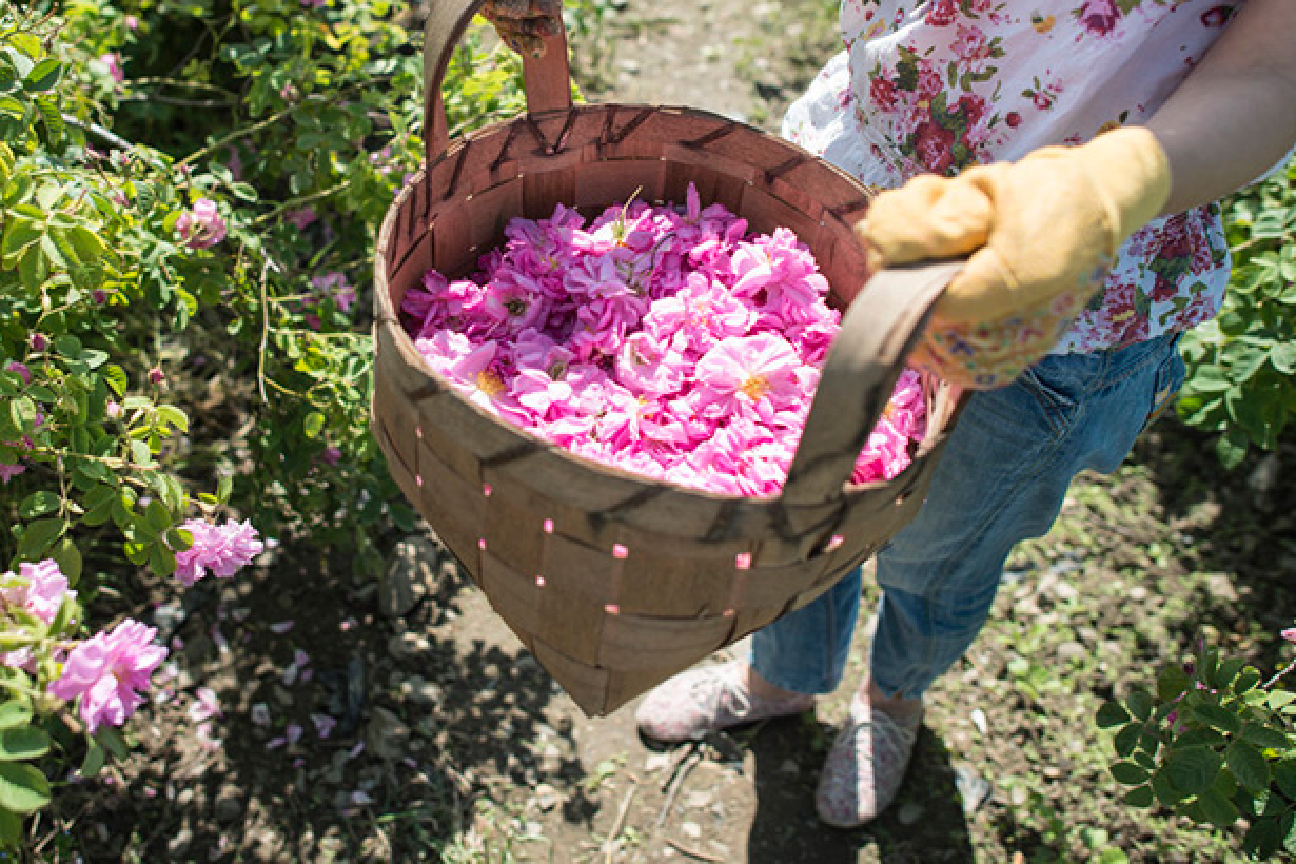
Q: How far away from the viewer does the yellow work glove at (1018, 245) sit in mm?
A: 793
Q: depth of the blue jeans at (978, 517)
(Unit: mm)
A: 1251
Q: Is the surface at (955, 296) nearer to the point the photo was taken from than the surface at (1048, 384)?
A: Yes
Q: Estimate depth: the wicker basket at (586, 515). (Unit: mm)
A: 848
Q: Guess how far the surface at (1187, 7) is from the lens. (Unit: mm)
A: 999
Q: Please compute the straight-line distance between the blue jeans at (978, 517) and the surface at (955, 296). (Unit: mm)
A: 516
